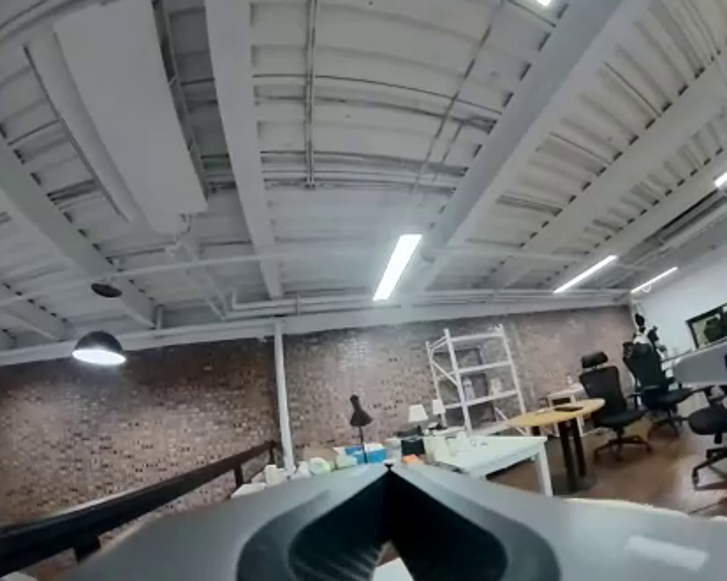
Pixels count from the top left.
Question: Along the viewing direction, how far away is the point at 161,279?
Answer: 286.1 cm

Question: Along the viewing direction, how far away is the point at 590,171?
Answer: 225.9 cm

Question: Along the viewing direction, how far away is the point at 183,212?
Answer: 175.7 cm

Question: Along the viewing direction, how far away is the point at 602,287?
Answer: 445.2 cm

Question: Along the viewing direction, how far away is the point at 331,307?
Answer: 364.3 cm

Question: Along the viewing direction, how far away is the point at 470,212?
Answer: 226.6 cm

